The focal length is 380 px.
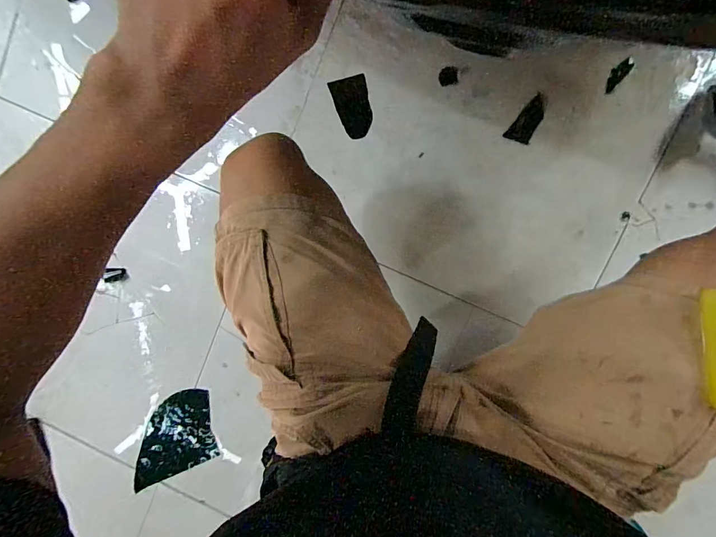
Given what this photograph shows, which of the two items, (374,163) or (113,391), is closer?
(374,163)

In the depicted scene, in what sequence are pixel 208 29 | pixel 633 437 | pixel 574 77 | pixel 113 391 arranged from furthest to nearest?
pixel 113 391, pixel 574 77, pixel 633 437, pixel 208 29

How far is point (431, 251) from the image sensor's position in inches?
26.97

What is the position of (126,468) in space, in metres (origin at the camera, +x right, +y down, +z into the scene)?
(-0.470, 0.406, 0.789)

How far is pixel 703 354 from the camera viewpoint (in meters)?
0.318

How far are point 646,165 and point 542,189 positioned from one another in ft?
0.545

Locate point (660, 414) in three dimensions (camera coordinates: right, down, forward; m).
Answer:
(0.268, 0.129, 0.331)

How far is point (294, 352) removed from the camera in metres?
0.387

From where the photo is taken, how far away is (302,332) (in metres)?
0.391

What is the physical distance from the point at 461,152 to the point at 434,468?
51.4cm

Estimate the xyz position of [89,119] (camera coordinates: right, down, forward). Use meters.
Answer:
(-0.121, -0.067, 0.172)

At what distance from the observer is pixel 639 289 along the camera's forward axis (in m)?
0.370

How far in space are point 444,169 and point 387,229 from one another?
0.488 ft

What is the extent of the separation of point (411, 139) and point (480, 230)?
0.205 meters

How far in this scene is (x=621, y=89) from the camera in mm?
605

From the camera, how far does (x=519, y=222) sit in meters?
0.658

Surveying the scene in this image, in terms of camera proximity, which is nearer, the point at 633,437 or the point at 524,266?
the point at 633,437

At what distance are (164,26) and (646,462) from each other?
1.535 feet

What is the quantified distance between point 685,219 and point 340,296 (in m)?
0.608

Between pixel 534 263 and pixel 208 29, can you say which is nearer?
pixel 208 29

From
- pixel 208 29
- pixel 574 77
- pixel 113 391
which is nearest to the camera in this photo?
pixel 208 29

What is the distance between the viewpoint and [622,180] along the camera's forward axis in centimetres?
62.2

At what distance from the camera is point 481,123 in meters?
0.648
